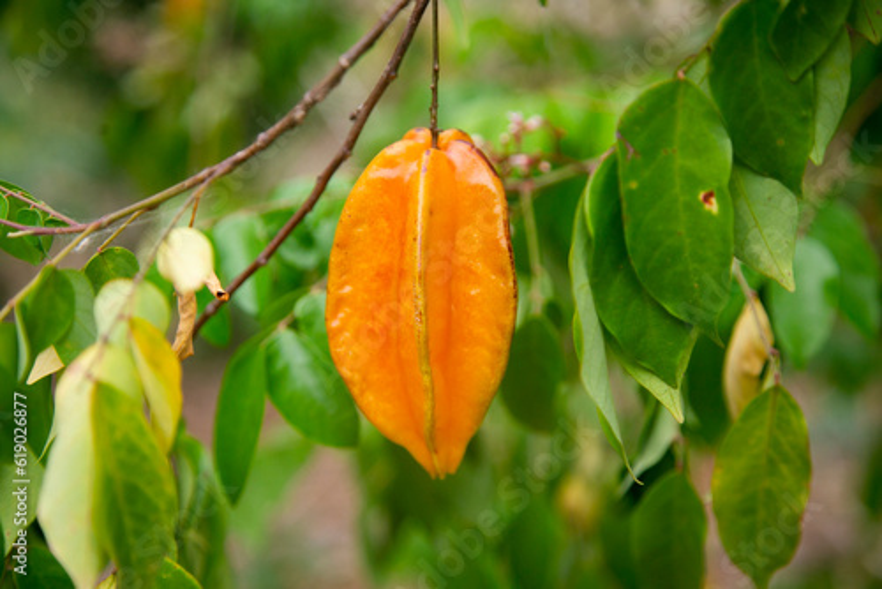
Q: Roughly how long would you say the hanging fruit @ (422,295) is in metres?
A: I'd guess 0.107 meters.
Q: Does the hanging fruit @ (422,295) measure less than 0.079 meters from side to side? Yes or no?
A: yes
Q: The green leaf @ (591,334) is how far from the camera in metres?
A: About 0.371 meters from the camera.
Q: Estimate the physical length of the green leaf @ (591,334) from the picture. [metres]
A: 0.082 meters or so.
